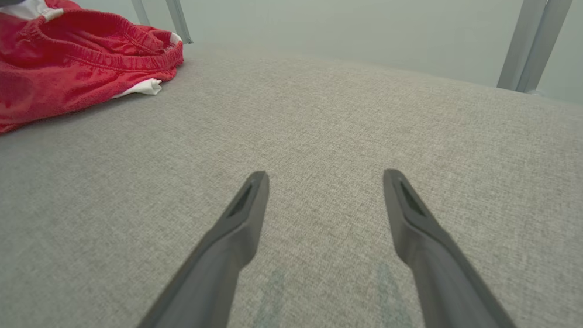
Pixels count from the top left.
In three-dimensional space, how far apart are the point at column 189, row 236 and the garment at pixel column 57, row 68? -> 23.7 centimetres
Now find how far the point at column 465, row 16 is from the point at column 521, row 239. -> 53.0 centimetres
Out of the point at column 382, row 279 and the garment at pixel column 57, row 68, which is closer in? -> the point at column 382, row 279
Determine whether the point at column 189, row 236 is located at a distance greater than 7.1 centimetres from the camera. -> yep
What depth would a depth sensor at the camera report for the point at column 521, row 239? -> 13.0 centimetres
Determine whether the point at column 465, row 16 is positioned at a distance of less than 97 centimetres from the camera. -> yep
